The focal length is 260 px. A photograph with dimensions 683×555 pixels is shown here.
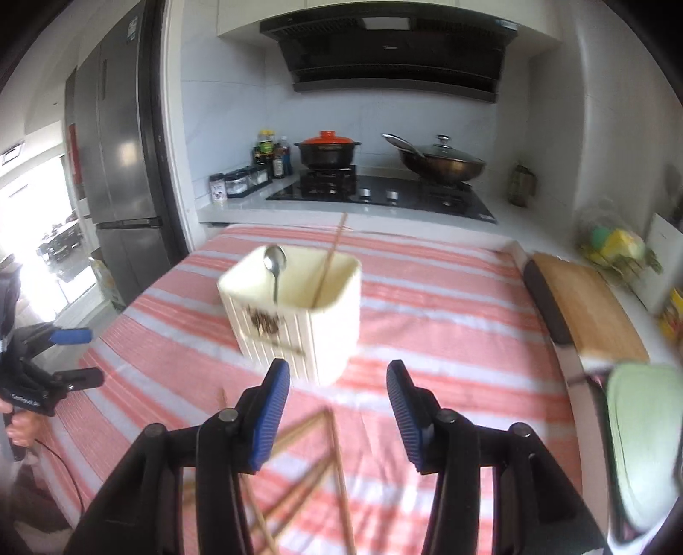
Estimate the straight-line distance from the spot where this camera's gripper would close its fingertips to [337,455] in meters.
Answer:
0.184

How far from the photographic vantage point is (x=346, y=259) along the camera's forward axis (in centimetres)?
35.2

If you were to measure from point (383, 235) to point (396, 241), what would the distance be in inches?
1.81

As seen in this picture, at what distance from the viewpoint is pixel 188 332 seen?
40.7cm

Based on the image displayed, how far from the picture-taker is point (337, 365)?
1.061 feet

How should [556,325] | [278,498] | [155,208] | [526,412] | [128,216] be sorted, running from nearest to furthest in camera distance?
1. [278,498]
2. [526,412]
3. [556,325]
4. [155,208]
5. [128,216]

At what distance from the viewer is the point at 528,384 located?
297 millimetres

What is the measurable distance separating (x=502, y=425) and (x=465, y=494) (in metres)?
0.301

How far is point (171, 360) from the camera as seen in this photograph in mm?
355

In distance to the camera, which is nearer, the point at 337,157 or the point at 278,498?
the point at 278,498

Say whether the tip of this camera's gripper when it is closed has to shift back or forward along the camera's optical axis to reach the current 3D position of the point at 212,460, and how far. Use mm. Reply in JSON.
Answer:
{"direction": "back", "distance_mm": 75}

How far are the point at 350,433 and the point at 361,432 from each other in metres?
0.012

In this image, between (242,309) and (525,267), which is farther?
(525,267)

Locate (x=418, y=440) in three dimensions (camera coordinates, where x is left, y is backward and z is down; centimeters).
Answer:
(-2.5, -6.8, 4.5)

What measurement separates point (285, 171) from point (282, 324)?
1.092m

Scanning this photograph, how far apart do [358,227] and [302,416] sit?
53.9cm

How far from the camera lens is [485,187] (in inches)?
39.30

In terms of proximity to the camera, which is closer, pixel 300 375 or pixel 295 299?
pixel 300 375

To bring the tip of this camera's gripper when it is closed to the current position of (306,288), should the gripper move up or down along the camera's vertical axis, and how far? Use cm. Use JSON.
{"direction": "up", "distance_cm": 4.5}

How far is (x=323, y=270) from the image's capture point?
372mm

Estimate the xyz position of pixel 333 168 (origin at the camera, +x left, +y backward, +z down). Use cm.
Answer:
(1.4, -88.9, -46.4)

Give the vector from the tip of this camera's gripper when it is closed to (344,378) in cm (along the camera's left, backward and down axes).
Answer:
(-0.9, -20.8, 7.6)

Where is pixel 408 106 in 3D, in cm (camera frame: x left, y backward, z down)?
(-31.5, -90.4, -83.0)

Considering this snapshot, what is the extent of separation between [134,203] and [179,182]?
35.8 centimetres

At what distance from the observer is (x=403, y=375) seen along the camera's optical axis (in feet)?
0.330

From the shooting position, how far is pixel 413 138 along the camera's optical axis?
98.7 cm

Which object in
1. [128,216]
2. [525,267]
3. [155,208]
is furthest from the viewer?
[128,216]
